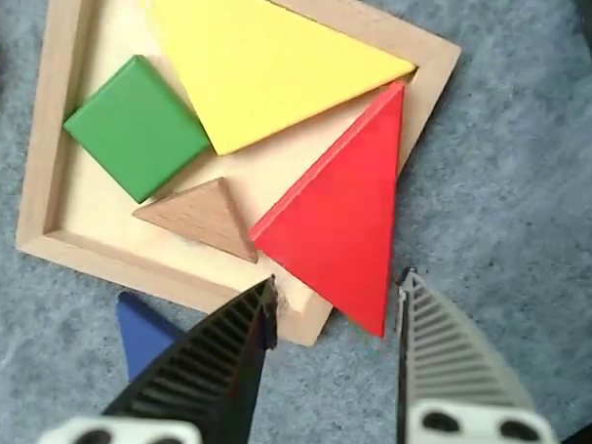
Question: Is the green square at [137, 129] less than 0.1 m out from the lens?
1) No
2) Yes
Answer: 1)

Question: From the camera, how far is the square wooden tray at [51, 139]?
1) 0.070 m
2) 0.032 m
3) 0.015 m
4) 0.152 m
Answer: 4)

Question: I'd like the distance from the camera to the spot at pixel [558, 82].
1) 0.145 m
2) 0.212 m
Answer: 1)

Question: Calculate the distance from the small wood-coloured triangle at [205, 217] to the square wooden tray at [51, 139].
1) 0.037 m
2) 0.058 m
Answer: 2)

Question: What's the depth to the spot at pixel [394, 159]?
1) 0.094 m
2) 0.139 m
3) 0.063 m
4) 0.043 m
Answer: 2)

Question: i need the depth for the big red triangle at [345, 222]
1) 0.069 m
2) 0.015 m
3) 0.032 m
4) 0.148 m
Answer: 4)

